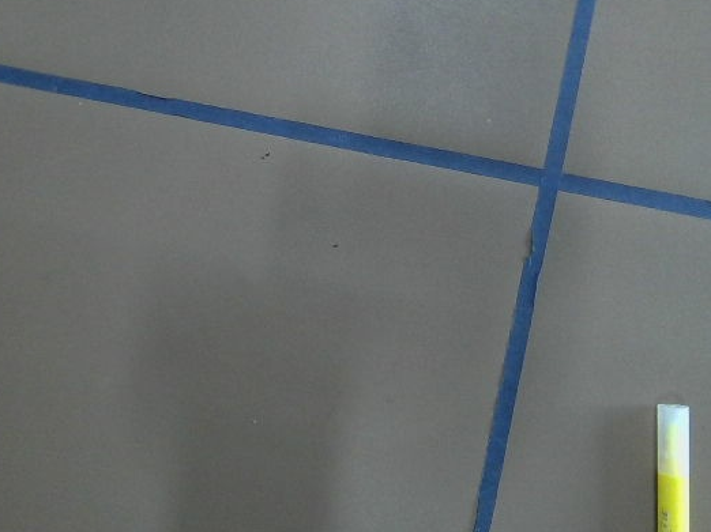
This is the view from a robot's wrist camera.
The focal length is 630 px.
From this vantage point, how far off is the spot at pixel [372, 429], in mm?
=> 348
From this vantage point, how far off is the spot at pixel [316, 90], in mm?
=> 362
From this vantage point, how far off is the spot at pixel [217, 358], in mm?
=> 354
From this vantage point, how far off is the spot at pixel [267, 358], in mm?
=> 353
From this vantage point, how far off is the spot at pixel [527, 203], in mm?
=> 353
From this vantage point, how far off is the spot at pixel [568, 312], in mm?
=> 348
